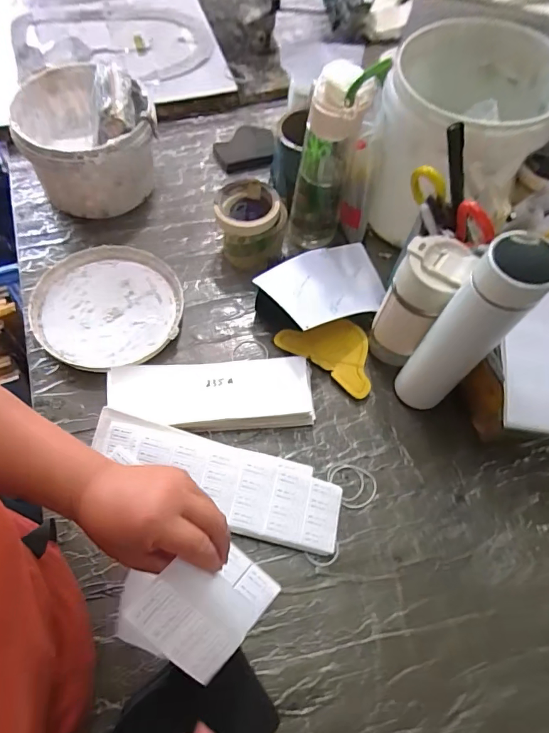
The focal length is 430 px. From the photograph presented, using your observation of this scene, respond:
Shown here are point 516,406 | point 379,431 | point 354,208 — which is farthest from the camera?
point 354,208

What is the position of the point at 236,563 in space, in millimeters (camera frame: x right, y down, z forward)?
(-45, 227, 444)

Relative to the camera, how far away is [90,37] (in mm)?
911

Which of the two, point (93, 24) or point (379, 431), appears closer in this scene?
point (379, 431)

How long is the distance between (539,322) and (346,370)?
0.218 m

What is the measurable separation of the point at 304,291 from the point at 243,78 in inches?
21.76

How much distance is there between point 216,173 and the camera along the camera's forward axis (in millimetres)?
803

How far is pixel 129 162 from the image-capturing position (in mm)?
679

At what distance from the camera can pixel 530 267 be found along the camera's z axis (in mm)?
423

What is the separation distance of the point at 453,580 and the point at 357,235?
0.500m

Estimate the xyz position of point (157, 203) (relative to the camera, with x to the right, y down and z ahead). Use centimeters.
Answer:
(-20.6, -25.5, 76.0)

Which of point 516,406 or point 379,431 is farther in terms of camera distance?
point 379,431

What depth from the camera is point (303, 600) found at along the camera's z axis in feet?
1.451

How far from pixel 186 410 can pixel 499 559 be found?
0.410m

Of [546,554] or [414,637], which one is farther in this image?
[546,554]

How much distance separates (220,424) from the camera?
538 mm

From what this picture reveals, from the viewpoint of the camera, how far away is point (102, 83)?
68.2cm

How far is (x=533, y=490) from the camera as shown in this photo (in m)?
0.545

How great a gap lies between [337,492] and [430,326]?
218 millimetres

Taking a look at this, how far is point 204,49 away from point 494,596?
1043mm

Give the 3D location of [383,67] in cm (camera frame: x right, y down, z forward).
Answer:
(10.5, -30.0, 54.5)

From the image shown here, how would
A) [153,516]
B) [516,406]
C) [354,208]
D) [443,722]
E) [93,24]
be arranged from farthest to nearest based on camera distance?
[93,24] > [354,208] > [516,406] > [443,722] > [153,516]

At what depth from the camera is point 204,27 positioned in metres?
0.978
